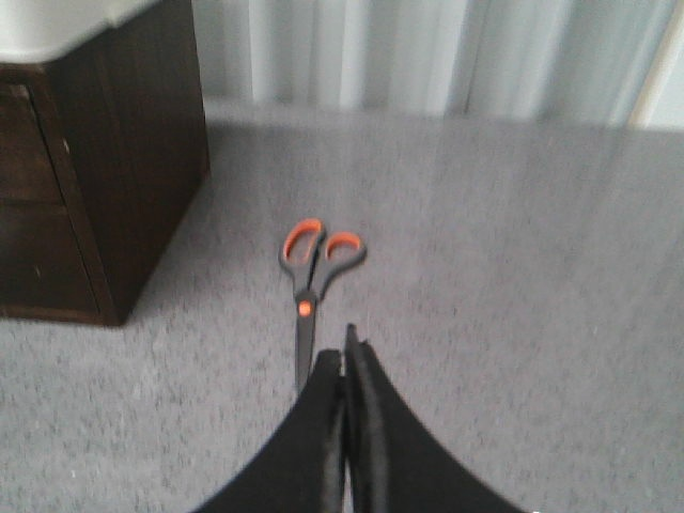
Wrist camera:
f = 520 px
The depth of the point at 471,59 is 0.72m.
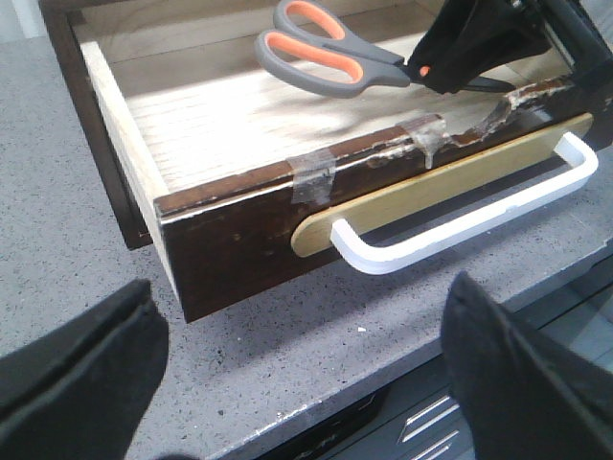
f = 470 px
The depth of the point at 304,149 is 0.30m.
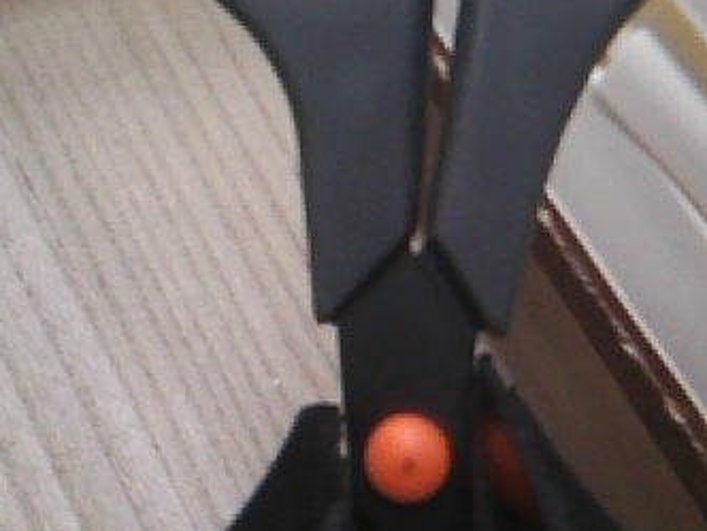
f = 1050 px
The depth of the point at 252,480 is 0.28m.
